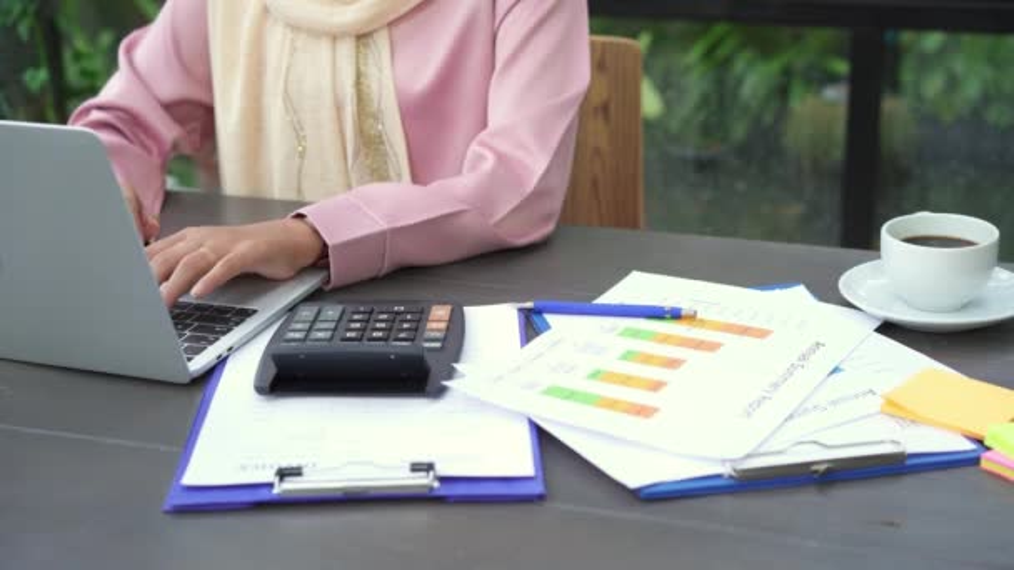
### Let me check the distance from the clipboard seen at (803, 467) to the document with bar chart seen at (677, 367). [meters]
0.15 m

### Determine whether the calculator is positioned at a distance of less than 2 m from the camera. (yes/no)
Yes

### What is the depth value of the surface at (107, 372) in meters?
1.30 m

### What's the range from the camera to the document with bar chart in meters?
1.27 m

### Estimate how far from the lens the surface at (622, 339) is. [meters]
1.32 m

### Give me the direct distance from the calculator seen at (364, 349) to the pen seen at (607, 309). [meters]
0.21 m

